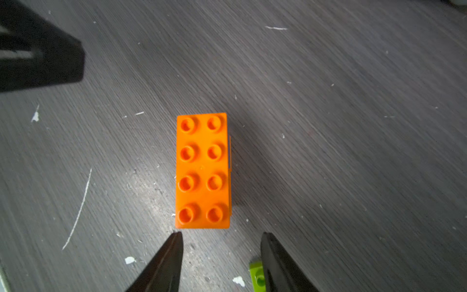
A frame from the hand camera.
Operator: Tell me whether the small green square brick at (256, 272) has to head closer to the camera or farther from the camera to reach the orange brick at (203, 195).
A: closer
B: farther
Robot: A
Operator: So the gripper opens to 7 cm. Is the orange brick at (203, 195) narrow enough for it?
A: Yes
B: No
Robot: A
Operator: On the screen, to get to the small green square brick at (256, 272), which vertical direction does the orange brick at (203, 195) need to take?
A: down
B: up
Robot: A
